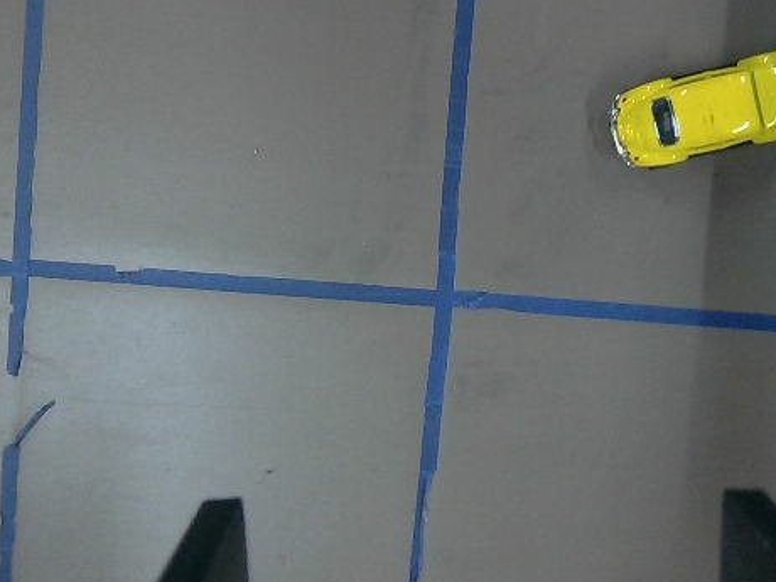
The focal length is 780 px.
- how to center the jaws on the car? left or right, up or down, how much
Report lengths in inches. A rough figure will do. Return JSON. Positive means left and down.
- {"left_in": -7, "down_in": -4}
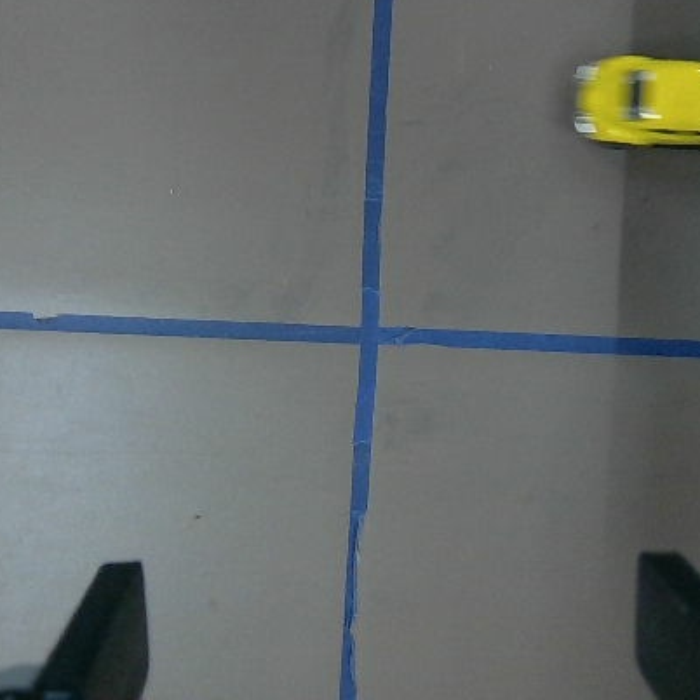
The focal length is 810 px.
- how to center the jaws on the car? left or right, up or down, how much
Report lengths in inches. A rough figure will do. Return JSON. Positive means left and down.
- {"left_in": -6, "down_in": -5}
